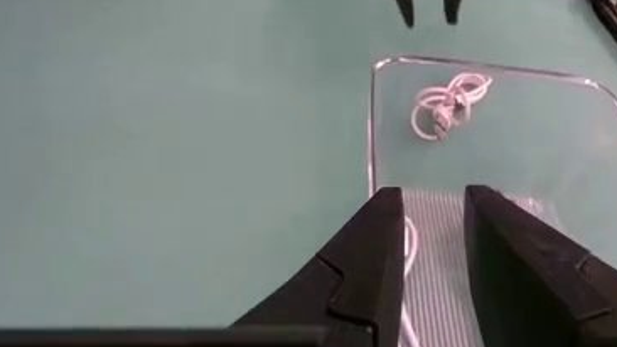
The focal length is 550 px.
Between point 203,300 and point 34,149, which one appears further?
point 34,149

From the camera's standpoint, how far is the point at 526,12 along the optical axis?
56.4 cm

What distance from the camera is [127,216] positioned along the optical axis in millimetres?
344

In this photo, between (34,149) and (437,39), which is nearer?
(34,149)

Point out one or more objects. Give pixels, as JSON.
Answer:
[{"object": "white cable", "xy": [405, 327]}]

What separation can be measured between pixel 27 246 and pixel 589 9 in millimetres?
590

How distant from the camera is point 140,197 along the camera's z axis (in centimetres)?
35.5

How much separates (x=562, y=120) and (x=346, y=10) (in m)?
0.233

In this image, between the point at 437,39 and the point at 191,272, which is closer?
the point at 191,272

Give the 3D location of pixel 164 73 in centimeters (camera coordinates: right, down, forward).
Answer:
(-11.0, -7.9, 44.1)

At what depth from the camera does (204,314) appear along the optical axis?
30.3 cm

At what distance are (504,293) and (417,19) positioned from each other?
489 millimetres

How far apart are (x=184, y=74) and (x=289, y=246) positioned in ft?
0.595

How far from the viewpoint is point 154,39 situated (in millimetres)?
470

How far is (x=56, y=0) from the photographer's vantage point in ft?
1.640

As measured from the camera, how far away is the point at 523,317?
7.3cm

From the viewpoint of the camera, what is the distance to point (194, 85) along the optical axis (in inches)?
17.07

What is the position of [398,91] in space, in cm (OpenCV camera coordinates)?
(7.5, -6.8, 44.5)
